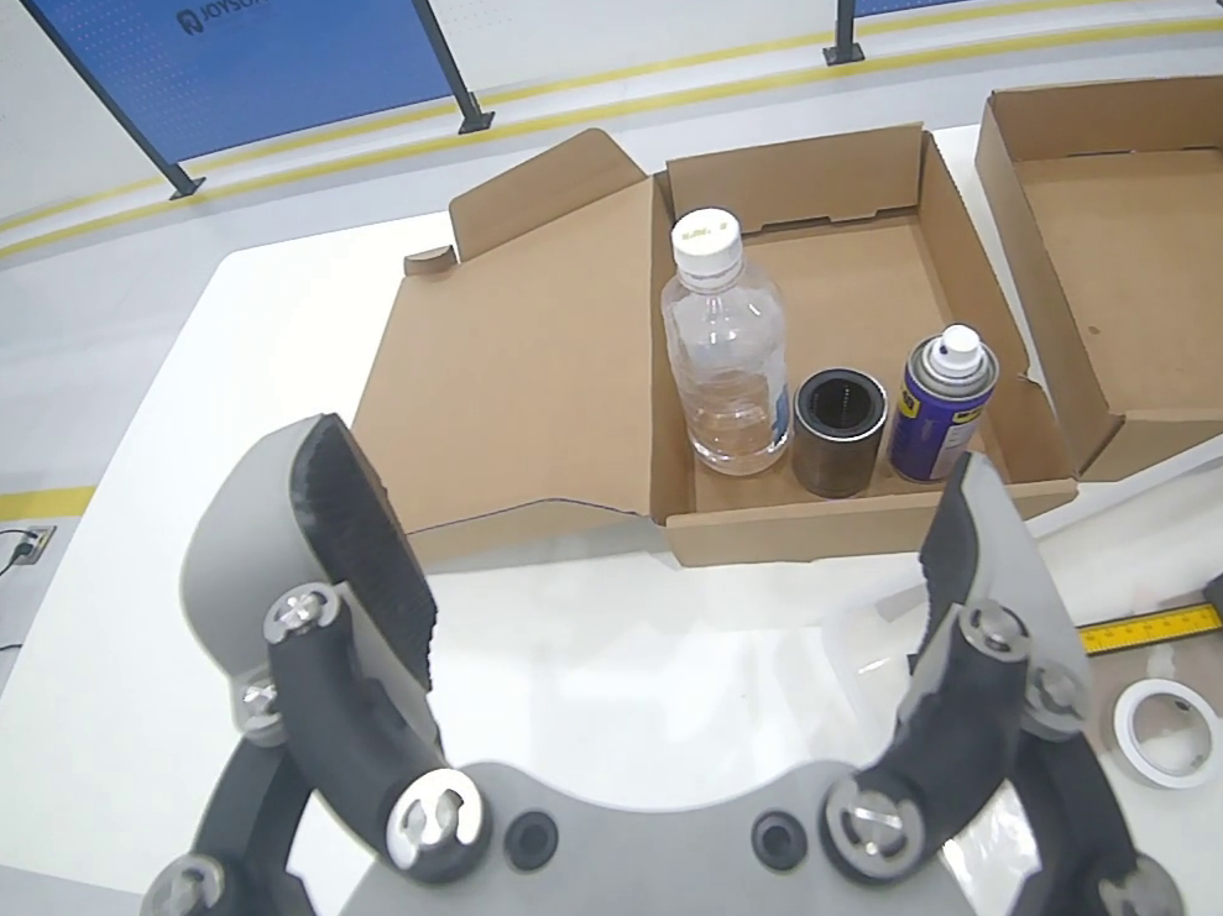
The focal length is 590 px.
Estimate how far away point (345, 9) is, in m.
2.096
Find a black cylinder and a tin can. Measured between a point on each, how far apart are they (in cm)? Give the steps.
Black cylinder: at (840, 412), depth ≈ 34.1 cm
Tin can: at (949, 376), depth ≈ 29.0 cm
Gap across the image ≈ 4.2 cm
Depth gap = 34.1 − 29.0 = 5.1 cm
Straight-line distance = √(gap across the image² + depth gap²) = √(4.2² + 5.1²) = 6.6 cm
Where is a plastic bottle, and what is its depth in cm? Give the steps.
Pixel: (724, 308)
Edges: (669, 350), (784, 332)
Apparent span = √((784 − 669)² + (350 − 332)²) = 116 px
Physical span ≈ 6.1 cm
Depth = focal length × physical span ÷ apparent span = 590 × 6.1 ÷ 116 = 31.0 cm
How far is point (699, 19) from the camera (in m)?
2.145
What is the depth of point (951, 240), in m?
0.416
